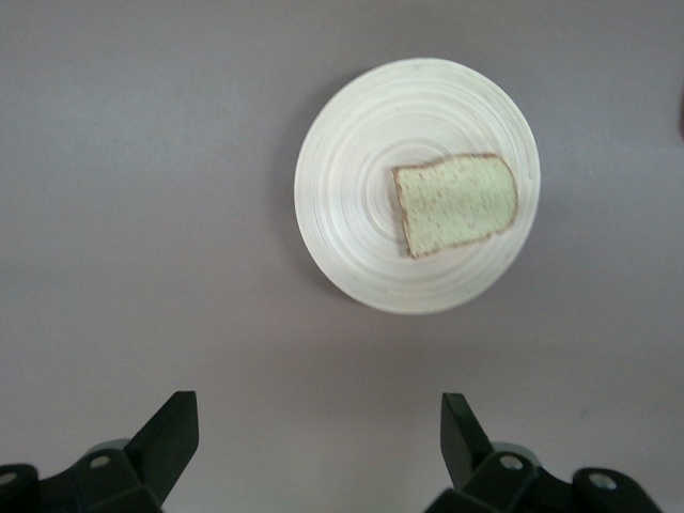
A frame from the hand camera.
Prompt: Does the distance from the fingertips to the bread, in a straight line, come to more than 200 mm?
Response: Yes.

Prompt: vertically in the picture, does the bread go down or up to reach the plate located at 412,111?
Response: Up.

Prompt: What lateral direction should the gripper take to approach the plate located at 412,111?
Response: Right.

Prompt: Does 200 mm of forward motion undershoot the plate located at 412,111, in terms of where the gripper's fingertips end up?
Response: Yes.

